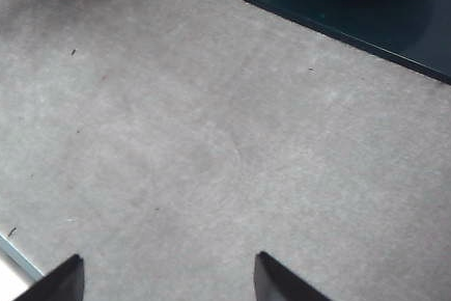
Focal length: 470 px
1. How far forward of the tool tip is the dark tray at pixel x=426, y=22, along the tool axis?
Around 21.2 centimetres.
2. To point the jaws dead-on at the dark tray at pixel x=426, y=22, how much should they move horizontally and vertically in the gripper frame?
Right 16.8 centimetres, up 4.3 centimetres.
